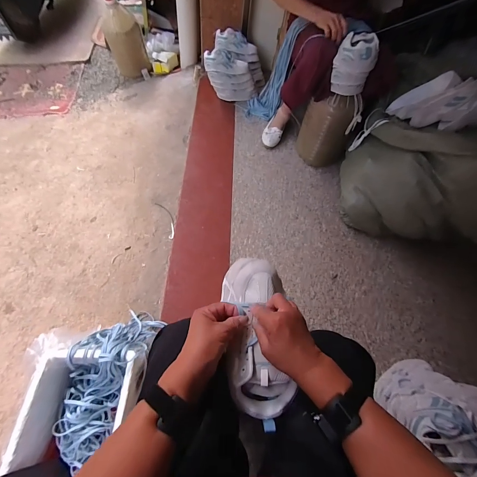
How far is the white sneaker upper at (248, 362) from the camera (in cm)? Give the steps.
Edges: (245, 257), (270, 432)
Physical span ≈ 29.6 cm
Span in pixels = √((270 - 245)² + (432 - 257)²) = 177 px
Focal length ≈ 270 px
Distance from the camera = focal length · physical span / span in pixels = 270 · 29.6 / 177 = 45.2 cm
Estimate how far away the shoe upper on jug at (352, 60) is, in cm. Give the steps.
Edges: (368, 32), (340, 95)
Physical span ≈ 24.6 cm
Span in pixels = √((368 - 340)² + (95 - 32)²) = 69 px
Distance from the camera = focal length · physical span / span in pixels = 270 · 24.6 / 69 = 96.3 cm
